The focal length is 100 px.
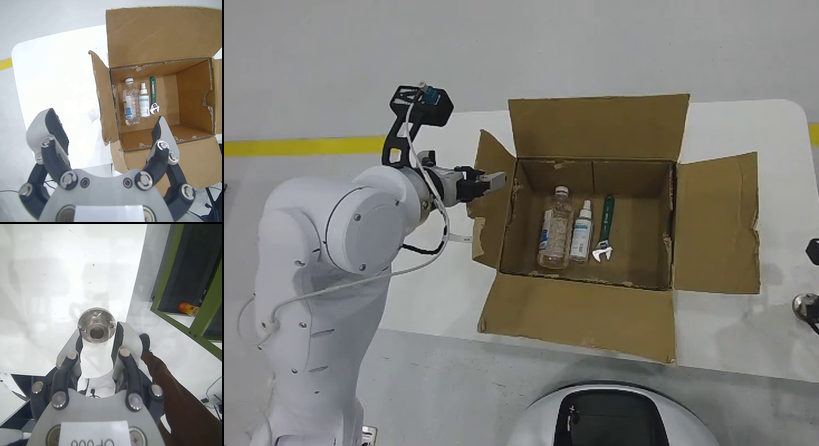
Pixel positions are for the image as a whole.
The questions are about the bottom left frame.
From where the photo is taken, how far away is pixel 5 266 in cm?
9.5

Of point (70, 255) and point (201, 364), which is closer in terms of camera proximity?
point (70, 255)

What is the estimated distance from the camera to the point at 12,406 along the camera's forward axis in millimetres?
1213

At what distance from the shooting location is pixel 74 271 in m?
0.110

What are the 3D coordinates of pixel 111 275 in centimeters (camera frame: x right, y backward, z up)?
(0.0, -11.7, 7.2)

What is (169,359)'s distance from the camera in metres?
1.140

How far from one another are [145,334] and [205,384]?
152.8 centimetres

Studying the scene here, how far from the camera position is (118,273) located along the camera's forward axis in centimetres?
11.7

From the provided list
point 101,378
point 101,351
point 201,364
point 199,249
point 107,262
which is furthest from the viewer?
point 201,364

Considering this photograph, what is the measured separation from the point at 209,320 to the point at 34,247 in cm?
50.4

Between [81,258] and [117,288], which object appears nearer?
[81,258]

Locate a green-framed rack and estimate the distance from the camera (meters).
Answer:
(181, 278), 0.597 meters

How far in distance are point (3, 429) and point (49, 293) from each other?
2.007 feet

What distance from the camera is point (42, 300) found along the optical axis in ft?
0.403

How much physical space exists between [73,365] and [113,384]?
1.251 m

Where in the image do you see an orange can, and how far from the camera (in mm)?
(188, 308), 636 mm

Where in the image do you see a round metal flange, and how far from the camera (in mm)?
(96, 325), 129 mm

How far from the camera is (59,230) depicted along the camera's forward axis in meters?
0.088

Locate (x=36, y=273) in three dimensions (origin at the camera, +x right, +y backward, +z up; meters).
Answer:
(-0.089, -0.105, 0.073)

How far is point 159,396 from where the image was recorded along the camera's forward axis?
6.8cm
